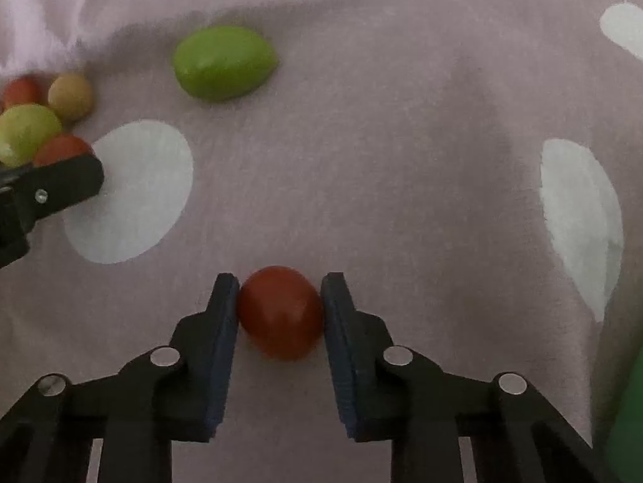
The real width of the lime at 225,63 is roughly 1.7 inches.
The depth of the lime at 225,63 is 6.1 inches.
